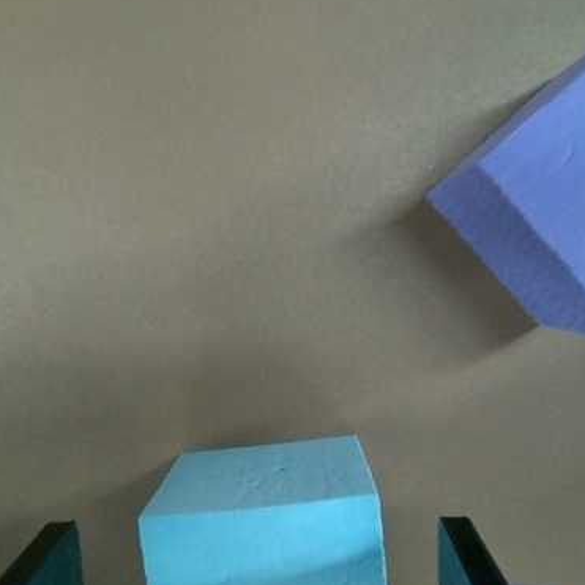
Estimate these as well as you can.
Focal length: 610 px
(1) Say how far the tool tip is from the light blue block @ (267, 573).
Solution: 19 mm.
